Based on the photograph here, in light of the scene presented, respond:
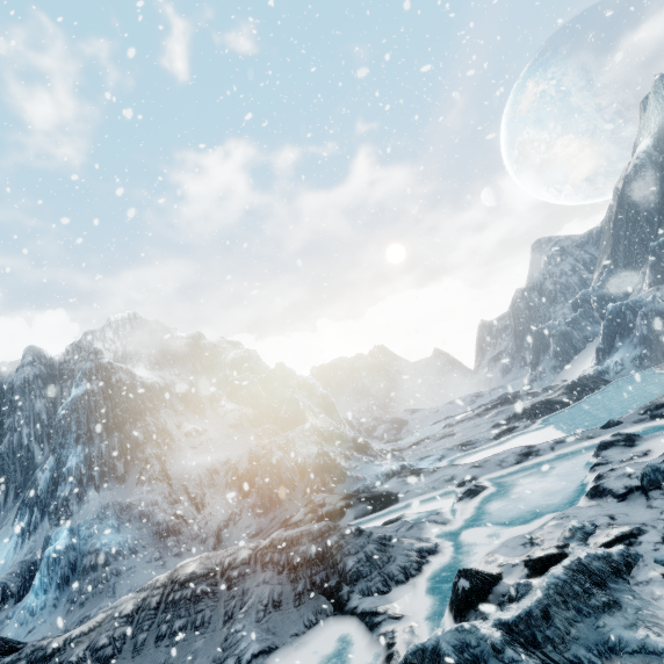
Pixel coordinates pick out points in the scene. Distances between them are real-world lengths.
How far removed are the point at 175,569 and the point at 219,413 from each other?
1128 inches

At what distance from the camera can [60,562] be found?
1825 cm

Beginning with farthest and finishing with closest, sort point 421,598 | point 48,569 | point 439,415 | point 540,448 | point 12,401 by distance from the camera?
1. point 439,415
2. point 12,401
3. point 48,569
4. point 540,448
5. point 421,598

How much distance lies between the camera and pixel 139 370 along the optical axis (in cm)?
4342

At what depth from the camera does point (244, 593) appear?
9459 mm

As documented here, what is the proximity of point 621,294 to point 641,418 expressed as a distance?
139 feet

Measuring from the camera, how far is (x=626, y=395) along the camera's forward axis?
23327mm

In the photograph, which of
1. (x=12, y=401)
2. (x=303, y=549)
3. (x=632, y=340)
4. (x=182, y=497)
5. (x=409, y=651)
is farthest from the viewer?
(x=12, y=401)

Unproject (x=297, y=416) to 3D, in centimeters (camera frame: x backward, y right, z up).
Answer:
(-3962, -373, -919)

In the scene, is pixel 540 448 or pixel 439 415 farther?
pixel 439 415

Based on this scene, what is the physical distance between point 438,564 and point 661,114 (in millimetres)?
71576

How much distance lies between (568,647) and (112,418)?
116 ft

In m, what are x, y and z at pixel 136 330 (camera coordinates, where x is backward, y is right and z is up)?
(-48.08, -25.41, 0.05)

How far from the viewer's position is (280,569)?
957cm

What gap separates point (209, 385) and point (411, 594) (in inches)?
1660

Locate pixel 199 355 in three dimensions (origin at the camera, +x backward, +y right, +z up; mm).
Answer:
(-50520, -18196, -3434)

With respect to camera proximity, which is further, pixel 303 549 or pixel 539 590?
pixel 303 549

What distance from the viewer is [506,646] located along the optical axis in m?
4.54

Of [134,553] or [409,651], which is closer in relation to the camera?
[409,651]

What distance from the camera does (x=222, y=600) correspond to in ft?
31.6

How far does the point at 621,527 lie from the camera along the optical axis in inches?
253

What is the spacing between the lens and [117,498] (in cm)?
2637

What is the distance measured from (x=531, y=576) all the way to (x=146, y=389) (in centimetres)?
3823
